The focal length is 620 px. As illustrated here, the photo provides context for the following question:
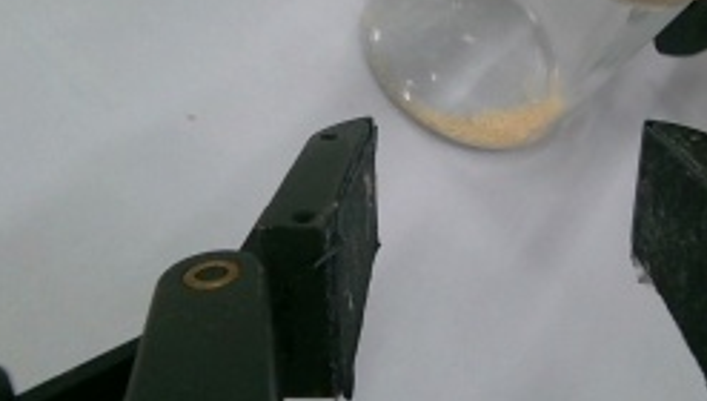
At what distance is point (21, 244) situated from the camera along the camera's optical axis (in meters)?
0.151

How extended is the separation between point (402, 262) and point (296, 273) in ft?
0.321

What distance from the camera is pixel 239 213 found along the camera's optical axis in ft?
0.549

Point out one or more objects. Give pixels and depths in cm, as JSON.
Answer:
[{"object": "little yellowish powder", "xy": [490, 121], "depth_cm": 17.6}]

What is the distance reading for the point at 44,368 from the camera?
143 mm

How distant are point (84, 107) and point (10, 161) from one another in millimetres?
21

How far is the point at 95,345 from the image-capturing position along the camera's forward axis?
0.481 ft

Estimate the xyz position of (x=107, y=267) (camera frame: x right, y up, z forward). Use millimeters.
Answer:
(-56, -15, 154)

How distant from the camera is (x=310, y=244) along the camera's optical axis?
0.078 m

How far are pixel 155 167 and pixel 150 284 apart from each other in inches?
1.20

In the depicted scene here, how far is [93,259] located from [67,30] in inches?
2.56

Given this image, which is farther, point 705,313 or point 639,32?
point 639,32

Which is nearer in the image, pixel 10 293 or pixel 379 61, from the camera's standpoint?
pixel 10 293

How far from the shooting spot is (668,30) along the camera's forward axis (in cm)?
18.4

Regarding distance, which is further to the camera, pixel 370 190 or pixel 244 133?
pixel 244 133

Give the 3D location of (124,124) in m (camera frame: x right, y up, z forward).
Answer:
(-0.058, 0.020, 0.169)

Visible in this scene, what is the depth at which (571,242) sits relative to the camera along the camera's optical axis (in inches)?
7.59

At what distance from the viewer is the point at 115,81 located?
0.569 feet
